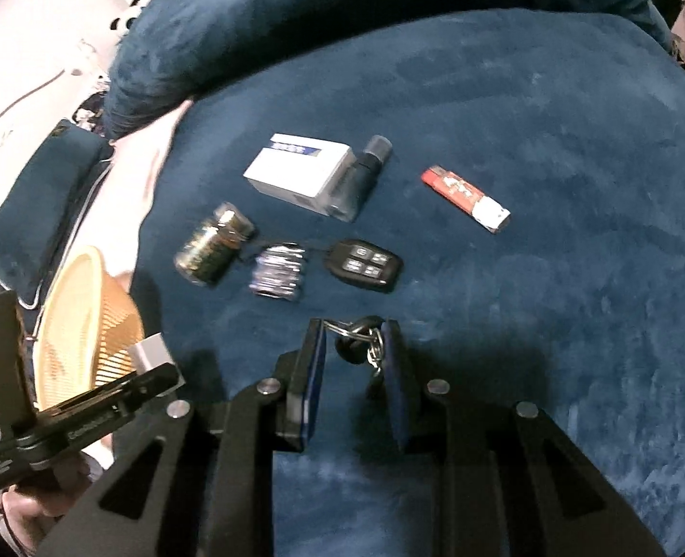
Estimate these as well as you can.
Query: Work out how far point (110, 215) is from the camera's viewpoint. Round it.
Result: Around 0.54 m.
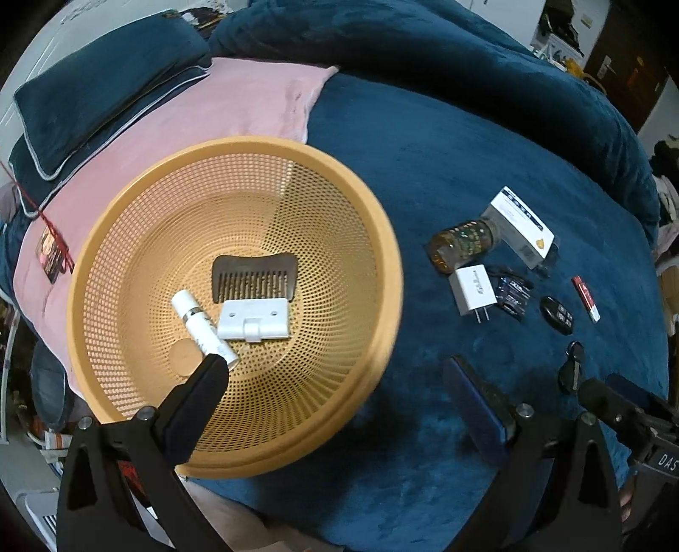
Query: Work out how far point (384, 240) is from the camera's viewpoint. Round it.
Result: Around 0.17 m.
